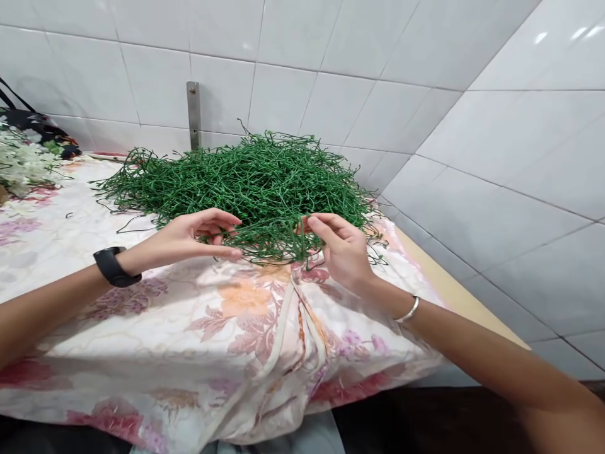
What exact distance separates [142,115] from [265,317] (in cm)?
69.6

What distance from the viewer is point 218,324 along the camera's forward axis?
20.0 centimetres

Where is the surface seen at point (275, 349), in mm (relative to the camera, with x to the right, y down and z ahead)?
(-29, 165, 205)

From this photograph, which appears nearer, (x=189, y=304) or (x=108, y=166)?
(x=189, y=304)

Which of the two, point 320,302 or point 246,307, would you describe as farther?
point 320,302

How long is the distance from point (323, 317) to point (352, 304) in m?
0.050

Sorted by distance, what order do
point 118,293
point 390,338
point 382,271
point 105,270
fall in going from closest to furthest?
point 105,270 < point 118,293 < point 390,338 < point 382,271

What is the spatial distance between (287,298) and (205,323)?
0.330 ft

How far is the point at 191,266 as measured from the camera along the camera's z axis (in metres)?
0.252

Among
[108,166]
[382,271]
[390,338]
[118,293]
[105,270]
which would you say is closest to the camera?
[105,270]

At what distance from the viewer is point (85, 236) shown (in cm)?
23.4

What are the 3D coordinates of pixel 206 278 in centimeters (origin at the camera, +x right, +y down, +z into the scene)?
(-12.7, 9.2, 24.5)

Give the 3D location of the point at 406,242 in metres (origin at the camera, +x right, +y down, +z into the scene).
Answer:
(0.191, 0.039, 0.450)

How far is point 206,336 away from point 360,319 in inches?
7.04

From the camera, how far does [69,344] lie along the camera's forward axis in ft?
0.462

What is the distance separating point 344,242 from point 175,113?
61.5cm

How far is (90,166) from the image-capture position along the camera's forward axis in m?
0.402

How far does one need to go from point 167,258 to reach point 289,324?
0.537 ft

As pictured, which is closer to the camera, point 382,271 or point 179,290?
point 179,290

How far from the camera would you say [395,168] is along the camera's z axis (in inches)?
30.68

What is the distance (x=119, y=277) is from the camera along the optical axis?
5.75 inches

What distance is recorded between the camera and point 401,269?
0.367m

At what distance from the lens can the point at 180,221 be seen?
185 mm
